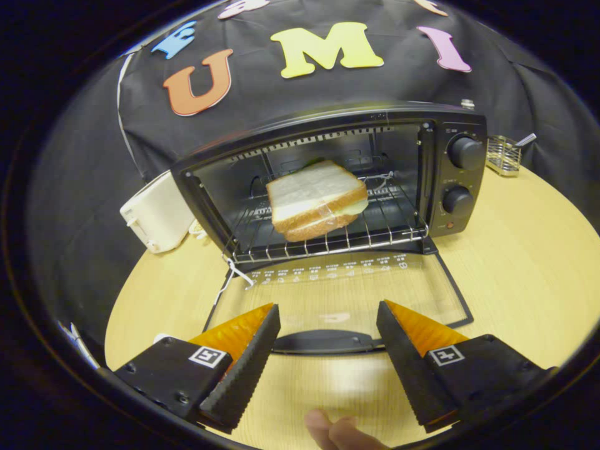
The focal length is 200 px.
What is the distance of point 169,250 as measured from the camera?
41.5 centimetres

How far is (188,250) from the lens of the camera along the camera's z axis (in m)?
0.393

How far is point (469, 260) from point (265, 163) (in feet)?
1.319

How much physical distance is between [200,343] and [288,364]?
0.381 ft

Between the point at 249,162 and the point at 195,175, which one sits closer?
the point at 195,175

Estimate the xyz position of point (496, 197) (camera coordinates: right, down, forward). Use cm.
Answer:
(36.7, -6.9, 24.9)

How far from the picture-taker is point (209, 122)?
1.887ft

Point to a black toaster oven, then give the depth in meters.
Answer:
(456,171), 0.150 meters

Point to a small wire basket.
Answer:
(504, 154)

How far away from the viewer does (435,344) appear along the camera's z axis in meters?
0.069

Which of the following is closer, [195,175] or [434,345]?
[434,345]

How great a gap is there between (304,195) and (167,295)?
313mm

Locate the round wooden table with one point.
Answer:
(524, 269)

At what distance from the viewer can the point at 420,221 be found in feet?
0.661

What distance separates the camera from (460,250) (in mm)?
202

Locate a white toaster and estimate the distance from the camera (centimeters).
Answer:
[157, 214], 36.0 centimeters

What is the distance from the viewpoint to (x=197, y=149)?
0.190 m

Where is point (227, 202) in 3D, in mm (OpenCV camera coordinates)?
(-96, -34, 256)

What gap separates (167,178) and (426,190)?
49.4cm

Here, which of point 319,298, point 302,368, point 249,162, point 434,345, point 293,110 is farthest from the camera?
point 293,110

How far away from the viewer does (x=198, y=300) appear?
264 millimetres

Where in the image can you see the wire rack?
(330, 240)
